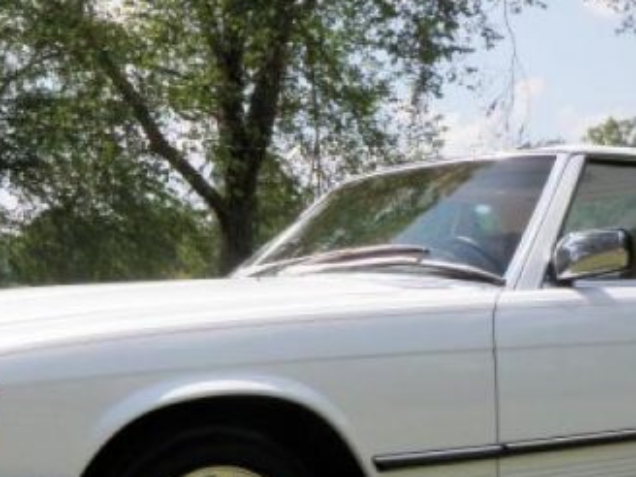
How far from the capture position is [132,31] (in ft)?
48.2

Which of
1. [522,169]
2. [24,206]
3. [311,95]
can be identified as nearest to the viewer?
[522,169]

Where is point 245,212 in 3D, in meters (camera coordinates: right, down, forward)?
(-0.97, -0.34, 15.66)

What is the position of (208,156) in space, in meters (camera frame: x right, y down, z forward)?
(-1.43, -1.06, 15.31)

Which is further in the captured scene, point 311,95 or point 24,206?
point 24,206

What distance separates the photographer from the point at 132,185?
17126 mm

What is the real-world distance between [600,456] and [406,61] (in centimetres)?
1190

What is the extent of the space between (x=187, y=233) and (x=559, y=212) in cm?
1449

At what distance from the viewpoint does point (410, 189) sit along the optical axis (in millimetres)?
4697

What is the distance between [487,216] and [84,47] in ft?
34.9

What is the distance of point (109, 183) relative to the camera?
17190mm

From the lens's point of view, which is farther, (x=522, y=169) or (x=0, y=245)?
(x=0, y=245)

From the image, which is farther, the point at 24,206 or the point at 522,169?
the point at 24,206

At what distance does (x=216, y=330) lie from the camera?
3268 mm

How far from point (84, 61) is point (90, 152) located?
2702mm

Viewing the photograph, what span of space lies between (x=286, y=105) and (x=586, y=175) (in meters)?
11.4

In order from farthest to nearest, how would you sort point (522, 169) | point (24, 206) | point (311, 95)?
point (24, 206), point (311, 95), point (522, 169)

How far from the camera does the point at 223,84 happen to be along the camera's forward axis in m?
14.6

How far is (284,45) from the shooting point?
14609mm

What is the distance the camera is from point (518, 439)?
3.73 m

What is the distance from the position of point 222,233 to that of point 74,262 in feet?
9.53

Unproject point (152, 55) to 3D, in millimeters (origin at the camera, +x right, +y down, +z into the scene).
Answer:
(-2064, -2263, 14736)

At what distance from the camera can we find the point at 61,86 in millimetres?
16283
